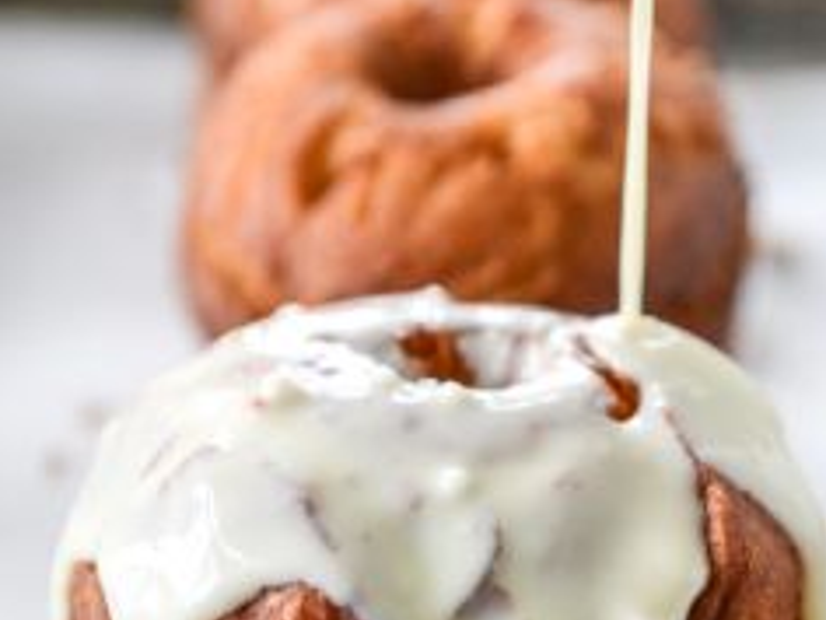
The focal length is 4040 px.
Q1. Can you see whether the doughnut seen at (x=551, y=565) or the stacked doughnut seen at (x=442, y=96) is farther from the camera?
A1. The stacked doughnut, I'd say.

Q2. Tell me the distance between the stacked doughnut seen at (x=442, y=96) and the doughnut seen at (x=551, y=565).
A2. They're about 6.0 inches apart.

